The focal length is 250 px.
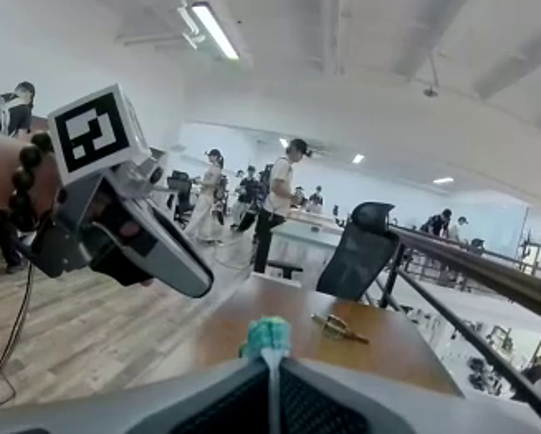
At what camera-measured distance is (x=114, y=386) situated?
38.34 inches

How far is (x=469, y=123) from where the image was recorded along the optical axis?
3594 millimetres

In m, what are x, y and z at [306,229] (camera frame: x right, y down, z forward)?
(0.388, 0.131, 2.628)

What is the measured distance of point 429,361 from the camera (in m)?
0.54

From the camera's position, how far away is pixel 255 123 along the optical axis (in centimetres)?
454.7

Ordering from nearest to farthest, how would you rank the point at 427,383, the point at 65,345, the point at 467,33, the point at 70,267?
the point at 70,267, the point at 427,383, the point at 65,345, the point at 467,33

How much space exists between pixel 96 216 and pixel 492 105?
17.926 ft

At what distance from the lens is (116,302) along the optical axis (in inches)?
69.55

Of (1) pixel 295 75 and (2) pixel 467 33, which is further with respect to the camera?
(1) pixel 295 75

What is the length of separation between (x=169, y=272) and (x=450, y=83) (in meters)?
5.15

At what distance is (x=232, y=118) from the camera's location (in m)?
4.62

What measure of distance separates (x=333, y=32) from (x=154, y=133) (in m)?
3.37

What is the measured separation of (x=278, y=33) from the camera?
334.6cm

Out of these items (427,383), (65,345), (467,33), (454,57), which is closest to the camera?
(427,383)

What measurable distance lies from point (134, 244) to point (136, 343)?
1596 millimetres

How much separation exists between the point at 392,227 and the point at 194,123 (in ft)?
16.53

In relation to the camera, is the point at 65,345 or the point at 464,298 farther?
the point at 464,298

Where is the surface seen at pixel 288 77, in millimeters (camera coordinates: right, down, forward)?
(321, -2541, 4218)

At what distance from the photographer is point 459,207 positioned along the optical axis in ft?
14.29

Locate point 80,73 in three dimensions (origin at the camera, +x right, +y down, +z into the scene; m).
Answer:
(-2.430, -1.868, 2.529)

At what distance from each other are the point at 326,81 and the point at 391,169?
2049 millimetres

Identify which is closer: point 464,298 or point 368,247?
point 368,247

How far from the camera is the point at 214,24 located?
2479 mm
